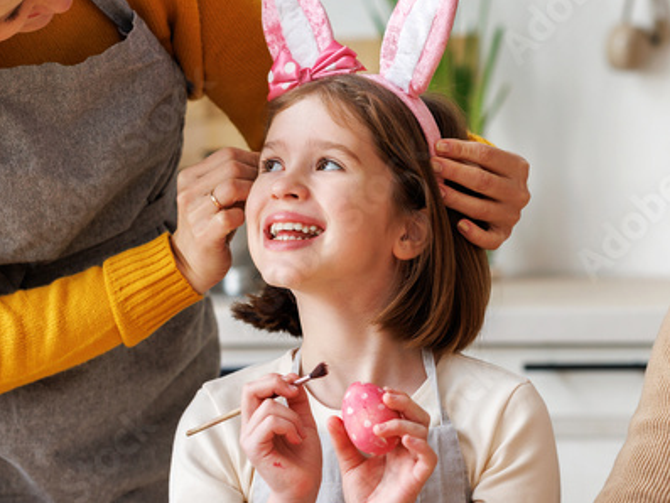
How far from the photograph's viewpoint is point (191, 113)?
3.29 metres

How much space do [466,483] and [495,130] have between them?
1.87m

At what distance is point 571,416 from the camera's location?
2834 mm

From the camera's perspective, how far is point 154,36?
1814 mm

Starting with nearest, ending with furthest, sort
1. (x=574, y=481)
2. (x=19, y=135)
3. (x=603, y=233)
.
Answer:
(x=19, y=135), (x=574, y=481), (x=603, y=233)

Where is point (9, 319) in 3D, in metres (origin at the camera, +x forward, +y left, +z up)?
(1.70, 0.33, -0.07)

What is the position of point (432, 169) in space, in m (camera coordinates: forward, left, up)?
(1.64, -0.10, 0.08)

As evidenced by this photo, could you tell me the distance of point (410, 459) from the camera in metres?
1.40

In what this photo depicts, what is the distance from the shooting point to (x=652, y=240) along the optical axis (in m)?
3.35

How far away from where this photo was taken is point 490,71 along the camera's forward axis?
129 inches

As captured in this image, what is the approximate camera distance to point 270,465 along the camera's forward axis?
4.73ft

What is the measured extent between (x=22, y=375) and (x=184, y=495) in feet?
0.74

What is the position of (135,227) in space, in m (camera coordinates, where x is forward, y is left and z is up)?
(1.91, 0.23, 0.03)

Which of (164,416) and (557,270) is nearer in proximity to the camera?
(164,416)

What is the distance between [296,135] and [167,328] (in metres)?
0.39

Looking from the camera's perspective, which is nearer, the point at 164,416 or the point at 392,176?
the point at 392,176

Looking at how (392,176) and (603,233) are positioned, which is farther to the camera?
(603,233)

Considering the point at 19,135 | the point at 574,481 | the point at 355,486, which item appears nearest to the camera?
the point at 355,486

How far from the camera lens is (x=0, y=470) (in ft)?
6.26

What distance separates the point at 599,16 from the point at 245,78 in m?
1.62

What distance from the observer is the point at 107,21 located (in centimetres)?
179

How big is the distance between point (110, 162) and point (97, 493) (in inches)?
15.5

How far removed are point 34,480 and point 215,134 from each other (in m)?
1.56
